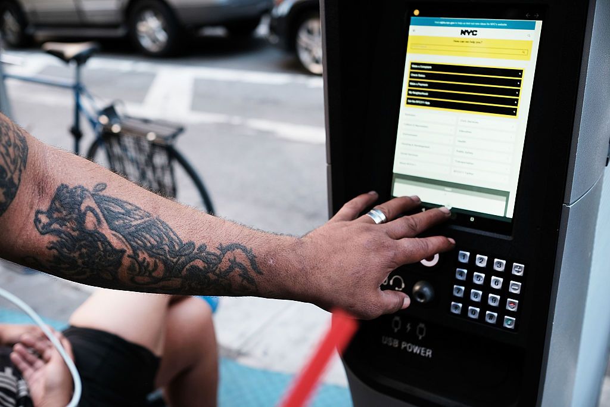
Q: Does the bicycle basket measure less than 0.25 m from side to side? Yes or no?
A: No
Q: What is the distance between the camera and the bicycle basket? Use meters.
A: Around 3.90 m
